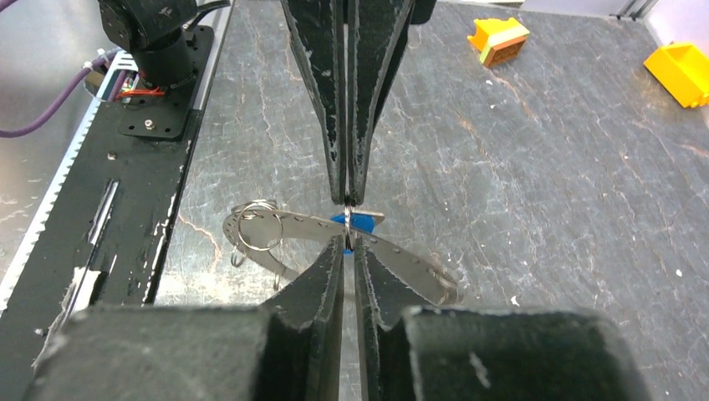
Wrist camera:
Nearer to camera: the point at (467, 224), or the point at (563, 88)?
The point at (467, 224), I think.
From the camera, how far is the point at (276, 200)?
Approximately 15.5 in.
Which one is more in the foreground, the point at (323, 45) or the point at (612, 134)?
The point at (323, 45) is closer to the camera.
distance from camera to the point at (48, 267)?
It's 13.1 in away.
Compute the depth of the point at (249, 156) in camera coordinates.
16.4 in or so.
